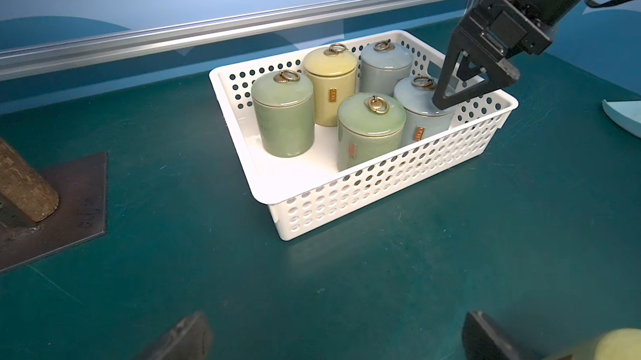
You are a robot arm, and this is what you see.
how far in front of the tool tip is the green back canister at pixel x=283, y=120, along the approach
I'd say 255mm.

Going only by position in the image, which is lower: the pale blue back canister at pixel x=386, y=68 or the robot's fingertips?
The robot's fingertips are lower in the image.

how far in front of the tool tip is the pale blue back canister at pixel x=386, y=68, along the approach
I'd say 331mm.

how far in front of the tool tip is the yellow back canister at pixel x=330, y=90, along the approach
I'd say 319mm.

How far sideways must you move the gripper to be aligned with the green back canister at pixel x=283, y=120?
Should be 66mm to the left.

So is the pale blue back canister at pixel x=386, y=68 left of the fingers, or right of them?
Right, I think.

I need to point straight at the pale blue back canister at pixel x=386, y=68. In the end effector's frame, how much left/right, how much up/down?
The gripper should go 70mm to the right and 35mm up.

